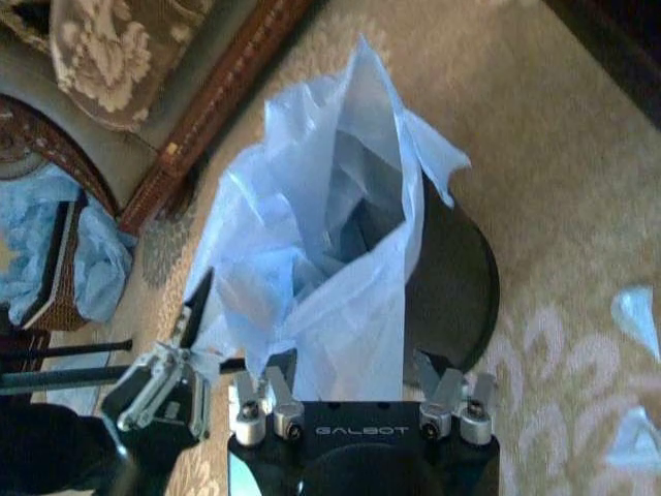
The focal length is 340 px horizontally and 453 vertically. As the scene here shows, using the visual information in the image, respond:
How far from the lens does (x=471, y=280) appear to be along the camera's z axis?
0.42 m

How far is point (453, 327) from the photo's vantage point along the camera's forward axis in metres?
0.41

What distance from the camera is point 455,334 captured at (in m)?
0.42

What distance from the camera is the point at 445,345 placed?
0.41 meters

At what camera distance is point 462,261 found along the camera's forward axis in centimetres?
40.3
